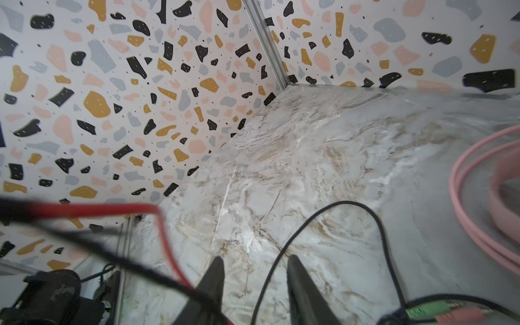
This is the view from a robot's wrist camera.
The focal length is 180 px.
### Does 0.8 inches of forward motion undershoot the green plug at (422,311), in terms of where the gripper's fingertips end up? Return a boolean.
True

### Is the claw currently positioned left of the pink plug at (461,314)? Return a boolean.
True

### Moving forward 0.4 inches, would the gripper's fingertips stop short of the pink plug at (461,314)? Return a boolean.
True

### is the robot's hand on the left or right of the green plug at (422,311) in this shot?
left

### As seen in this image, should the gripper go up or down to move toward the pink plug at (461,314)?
down

